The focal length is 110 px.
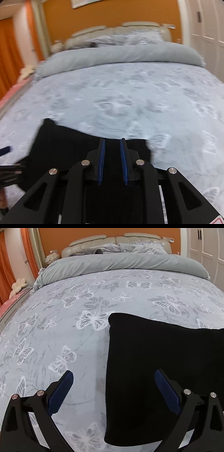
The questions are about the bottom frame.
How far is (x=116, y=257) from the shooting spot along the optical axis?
2.242 feet

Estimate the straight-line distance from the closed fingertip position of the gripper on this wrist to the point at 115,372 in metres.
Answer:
0.04

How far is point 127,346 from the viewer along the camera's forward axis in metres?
0.20

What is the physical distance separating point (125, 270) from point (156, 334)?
0.70 m

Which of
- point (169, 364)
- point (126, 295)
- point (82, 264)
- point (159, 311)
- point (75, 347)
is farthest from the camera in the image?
point (82, 264)

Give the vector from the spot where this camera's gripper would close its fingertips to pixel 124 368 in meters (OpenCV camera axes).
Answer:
(0.020, 0.013, 0.039)

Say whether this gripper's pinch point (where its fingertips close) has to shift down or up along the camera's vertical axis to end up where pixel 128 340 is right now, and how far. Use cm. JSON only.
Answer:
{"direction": "up", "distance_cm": 3.5}

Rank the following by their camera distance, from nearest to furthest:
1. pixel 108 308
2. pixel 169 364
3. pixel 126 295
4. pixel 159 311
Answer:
pixel 169 364
pixel 159 311
pixel 108 308
pixel 126 295

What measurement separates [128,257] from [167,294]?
0.57m

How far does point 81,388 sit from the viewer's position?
0.18 metres

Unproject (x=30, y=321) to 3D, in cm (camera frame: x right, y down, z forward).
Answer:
(-37.9, -8.7, 38.1)

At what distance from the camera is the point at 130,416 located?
4.82 inches

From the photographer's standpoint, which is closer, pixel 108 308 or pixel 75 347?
pixel 75 347

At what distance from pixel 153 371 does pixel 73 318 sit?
28.4cm

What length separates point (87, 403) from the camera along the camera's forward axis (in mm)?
161

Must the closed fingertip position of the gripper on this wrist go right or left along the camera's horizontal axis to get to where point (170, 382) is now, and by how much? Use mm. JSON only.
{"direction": "right", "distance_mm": 54}

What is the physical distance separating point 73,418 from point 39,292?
995 millimetres

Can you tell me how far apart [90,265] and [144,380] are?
3.020ft

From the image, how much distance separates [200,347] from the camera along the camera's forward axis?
170 millimetres

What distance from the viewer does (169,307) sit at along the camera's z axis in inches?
12.09

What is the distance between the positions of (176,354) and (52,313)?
1.474 ft

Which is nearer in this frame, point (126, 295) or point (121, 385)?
point (121, 385)

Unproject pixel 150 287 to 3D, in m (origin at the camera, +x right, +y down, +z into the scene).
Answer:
(0.174, -0.236, 0.419)

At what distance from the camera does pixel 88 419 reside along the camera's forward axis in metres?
0.14

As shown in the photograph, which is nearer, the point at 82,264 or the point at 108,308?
the point at 108,308

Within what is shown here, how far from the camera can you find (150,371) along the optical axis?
161 mm

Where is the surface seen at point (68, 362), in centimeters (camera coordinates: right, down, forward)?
(-9.8, 5.0, 22.2)
